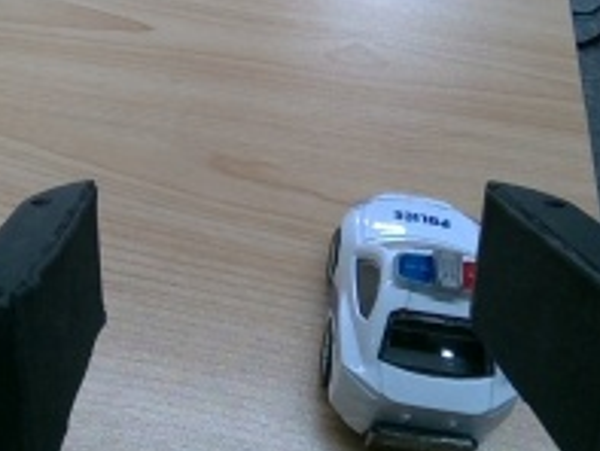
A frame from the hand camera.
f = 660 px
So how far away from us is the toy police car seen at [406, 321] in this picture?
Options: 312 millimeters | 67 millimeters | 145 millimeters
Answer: 145 millimeters
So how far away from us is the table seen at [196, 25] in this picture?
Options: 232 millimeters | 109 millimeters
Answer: 232 millimeters
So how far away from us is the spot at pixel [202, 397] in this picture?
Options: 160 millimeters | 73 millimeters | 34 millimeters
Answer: 160 millimeters
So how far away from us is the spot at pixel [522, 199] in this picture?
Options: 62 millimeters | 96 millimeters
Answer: 96 millimeters
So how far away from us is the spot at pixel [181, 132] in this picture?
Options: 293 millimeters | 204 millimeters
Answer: 204 millimeters
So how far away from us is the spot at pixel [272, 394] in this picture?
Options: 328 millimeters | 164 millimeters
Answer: 164 millimeters
